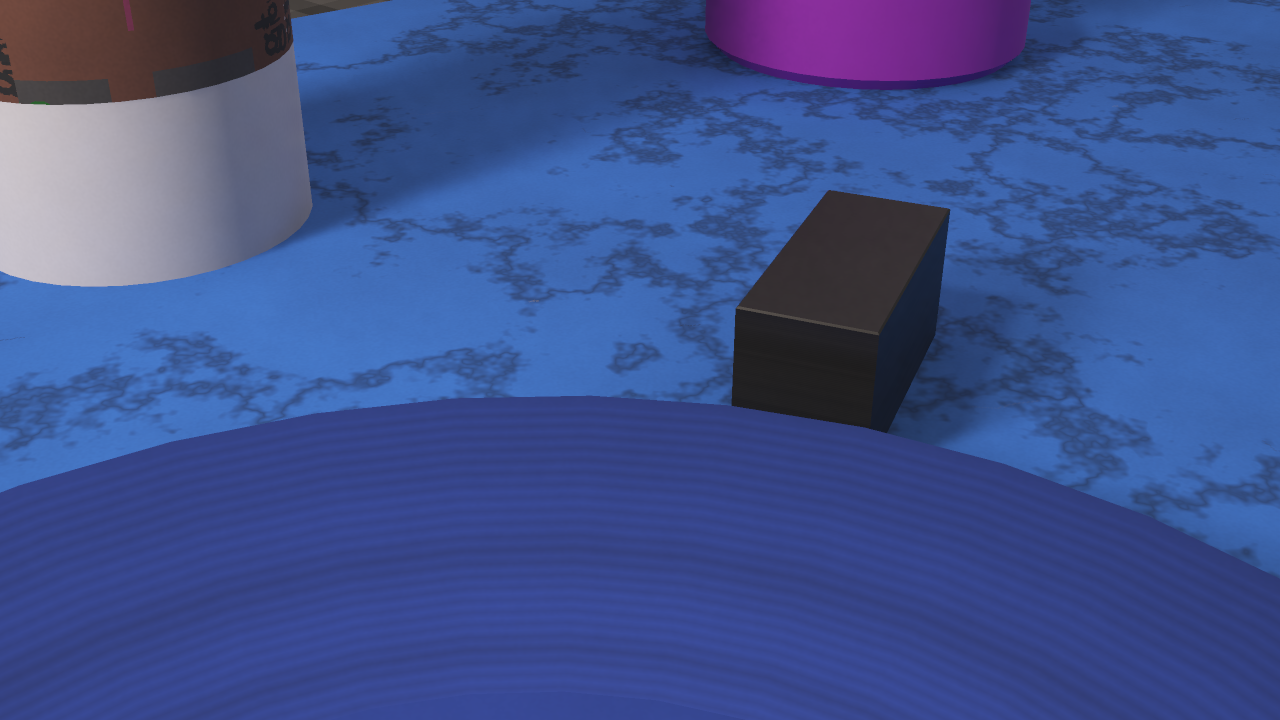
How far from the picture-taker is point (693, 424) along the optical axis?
21.7 centimetres

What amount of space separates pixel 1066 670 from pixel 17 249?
229 millimetres

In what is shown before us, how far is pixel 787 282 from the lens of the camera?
23.8 cm

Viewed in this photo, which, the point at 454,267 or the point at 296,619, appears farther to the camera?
the point at 454,267

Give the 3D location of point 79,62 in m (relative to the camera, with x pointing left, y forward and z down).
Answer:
(0.109, 0.274, -0.058)

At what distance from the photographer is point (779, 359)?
23.1 cm

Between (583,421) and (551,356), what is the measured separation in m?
0.055

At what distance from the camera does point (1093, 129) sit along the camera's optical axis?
384 mm

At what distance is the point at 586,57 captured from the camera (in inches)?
17.32

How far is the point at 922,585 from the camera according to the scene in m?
0.191

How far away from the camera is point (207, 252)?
0.302 meters

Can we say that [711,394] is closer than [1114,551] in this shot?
No

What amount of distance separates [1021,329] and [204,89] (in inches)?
6.81

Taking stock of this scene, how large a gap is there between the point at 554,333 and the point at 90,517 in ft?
0.347

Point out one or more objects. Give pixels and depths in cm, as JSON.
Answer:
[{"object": "block", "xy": [843, 312], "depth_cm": 22.8}]

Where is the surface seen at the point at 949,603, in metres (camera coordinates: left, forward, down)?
(-0.041, 0.188, 0.033)

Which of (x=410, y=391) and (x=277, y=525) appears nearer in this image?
(x=277, y=525)

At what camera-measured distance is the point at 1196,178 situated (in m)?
0.353
